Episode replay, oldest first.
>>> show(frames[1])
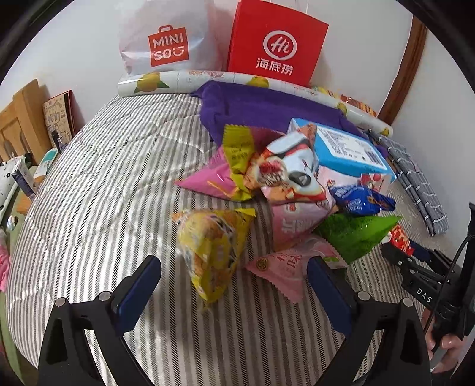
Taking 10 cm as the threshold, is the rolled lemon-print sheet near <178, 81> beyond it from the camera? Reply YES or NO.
YES
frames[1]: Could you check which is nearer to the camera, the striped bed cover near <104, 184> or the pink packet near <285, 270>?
the pink packet
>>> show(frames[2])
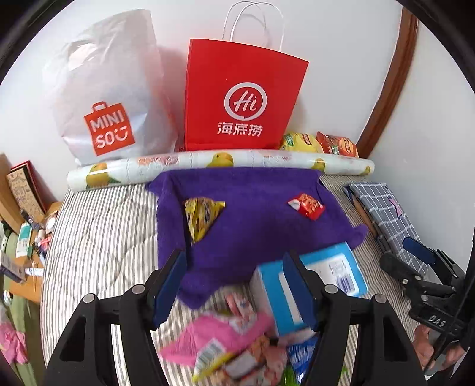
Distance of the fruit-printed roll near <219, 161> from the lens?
Close to 33.9 cm.
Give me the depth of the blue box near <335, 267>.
The depth is 21.0 cm.
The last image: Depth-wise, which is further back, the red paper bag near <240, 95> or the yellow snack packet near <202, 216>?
The farther one is the red paper bag.
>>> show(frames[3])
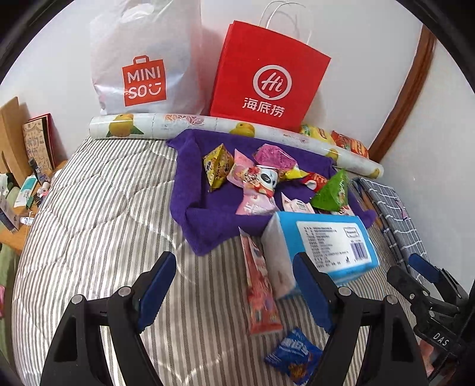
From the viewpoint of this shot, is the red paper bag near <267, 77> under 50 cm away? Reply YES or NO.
YES
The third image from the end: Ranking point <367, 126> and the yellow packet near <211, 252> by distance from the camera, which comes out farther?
point <367, 126>
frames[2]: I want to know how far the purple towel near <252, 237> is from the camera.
Roughly 29.2 cm from the viewpoint.
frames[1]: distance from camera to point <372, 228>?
It's roughly 12.3 cm from the lens.
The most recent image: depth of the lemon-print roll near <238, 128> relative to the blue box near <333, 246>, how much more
Close to 15.6 cm.
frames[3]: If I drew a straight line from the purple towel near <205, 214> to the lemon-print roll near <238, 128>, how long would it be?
It's about 22.0 cm.
